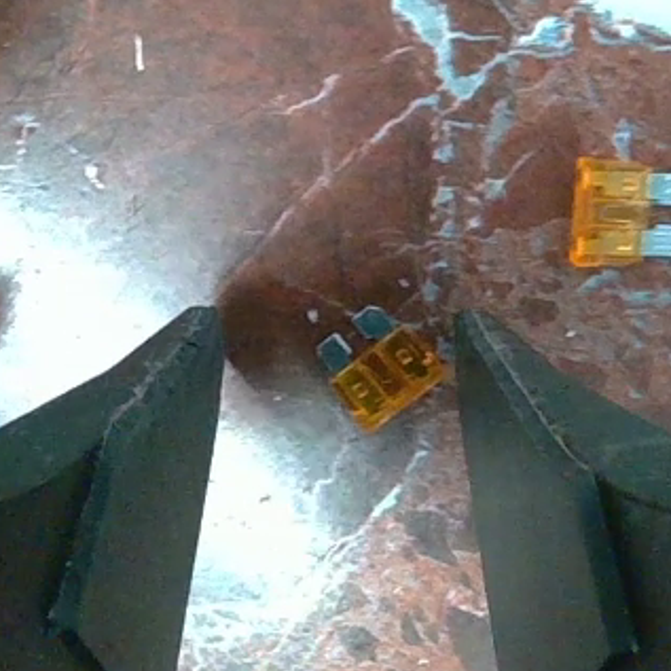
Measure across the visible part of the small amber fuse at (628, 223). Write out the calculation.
True size ≈ 1.7 cm
Opposite edges: (625, 263), (634, 164)
Apparent size = √((634 − 625)² + (263 − 164)²) = 99 px
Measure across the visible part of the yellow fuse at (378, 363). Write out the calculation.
True size ≈ 1.8 cm
Opposite edges: (339, 393), (415, 336)
Apparent size = √((415 − 339)² + (393 − 336)²) = 95 px
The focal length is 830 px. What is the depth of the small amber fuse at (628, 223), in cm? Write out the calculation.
Depth = focal length × true size ÷ apparent size = 830 × 1.7 ÷ 99 = 14.3 cm
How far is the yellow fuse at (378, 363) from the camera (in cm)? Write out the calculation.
Depth = focal length × true size ÷ apparent size = 830 × 1.8 ÷ 95 = 15.7 cm
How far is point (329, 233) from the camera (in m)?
0.15
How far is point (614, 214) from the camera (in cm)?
14.3
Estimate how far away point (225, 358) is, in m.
0.16
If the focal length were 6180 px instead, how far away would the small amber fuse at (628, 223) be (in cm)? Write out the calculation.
Depth = focal length × true size ÷ apparent size = 6180 × 1.7 ÷ 99 = 106.1 cm
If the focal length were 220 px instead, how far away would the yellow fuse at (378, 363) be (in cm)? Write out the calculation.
Depth = focal length × true size ÷ apparent size = 220 × 1.8 ÷ 95 = 4.2 cm
